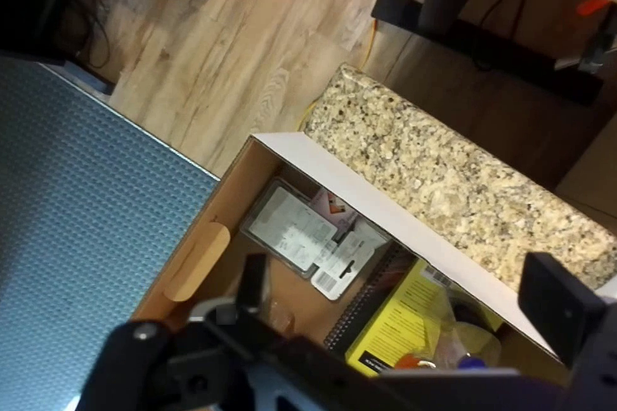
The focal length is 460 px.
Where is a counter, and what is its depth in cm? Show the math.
Location: (461, 182)
Endpoints: (316, 102), (600, 286)
Size in pixels = √((600 - 316)² + (286 - 102)²) = 338 px
Physical size ≈ 46.3 cm
Depth = focal length · physical size / size in pixels = 460 · 46.3 / 338 = 63.0 cm
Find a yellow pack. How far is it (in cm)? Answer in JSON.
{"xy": [394, 315], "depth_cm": 63.8}
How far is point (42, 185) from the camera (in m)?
1.694
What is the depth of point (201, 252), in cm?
47.9
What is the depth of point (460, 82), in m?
1.403
